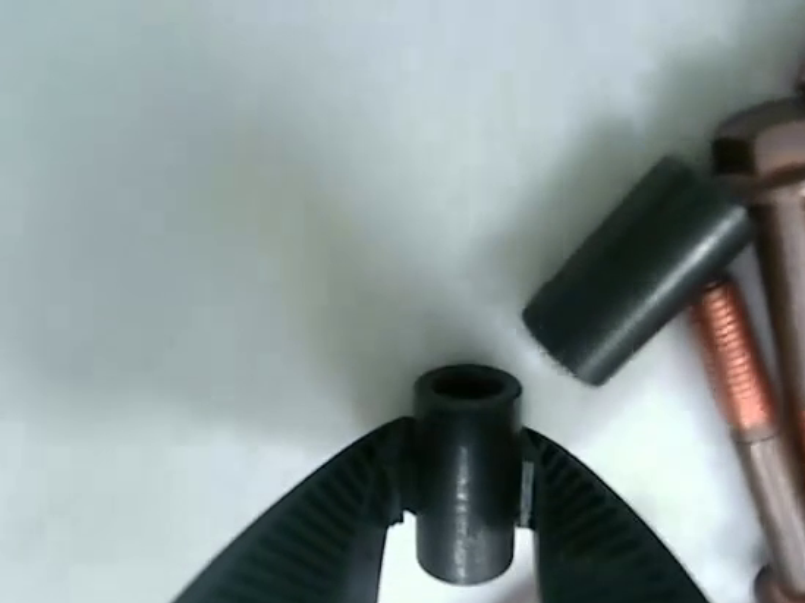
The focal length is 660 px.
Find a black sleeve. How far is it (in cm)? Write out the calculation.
Pixel: (467, 536)
Edges: (473, 364), (473, 584)
Apparent span = 584 - 364 = 220 px
Real span ≈ 3.9 cm
Depth = focal length * real span / apparent span = 660 * 3.9 / 220 = 11.7 cm
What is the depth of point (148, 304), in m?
0.11
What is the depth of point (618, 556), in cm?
9.3
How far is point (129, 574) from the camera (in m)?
0.13
